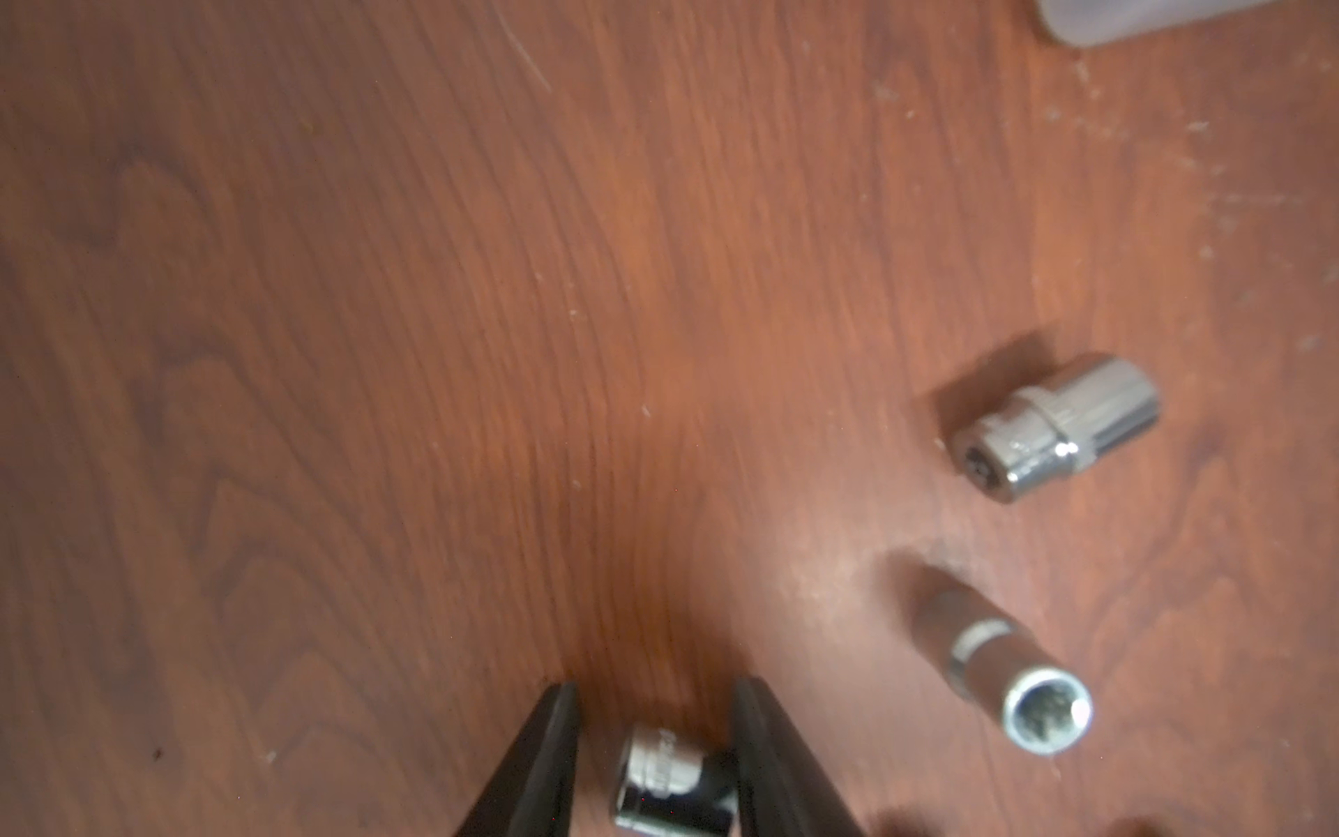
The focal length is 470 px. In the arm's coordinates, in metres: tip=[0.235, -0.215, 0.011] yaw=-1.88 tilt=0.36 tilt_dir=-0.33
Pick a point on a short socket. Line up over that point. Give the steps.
Short socket: at (1062, 423)
Going straight down, the gripper lands at: (660, 687)
Offset right in the image ≈ 0.067 m
Offset up in the image ≈ 0.052 m
Image right, in the arm's axes = (cos(yaw), sin(yaw)) = (cos(-1.88), sin(-1.88)) = (-0.304, -0.953)
Image up, in the arm's axes = (-sin(yaw), cos(yaw)) = (0.953, -0.304)
Move = offset right × image right + offset up × image up = 0.067 × (-0.304, -0.953) + 0.052 × (0.953, -0.304) = (0.029, -0.080) m
Target = tip + move = (0.235, -0.215) + (0.029, -0.080) = (0.264, -0.295) m
Length of the move = √(0.029² + (-0.080)²) = 0.085 m
Already lined up (within 0.02 m)? 0.085 ≥ 0.02, so no
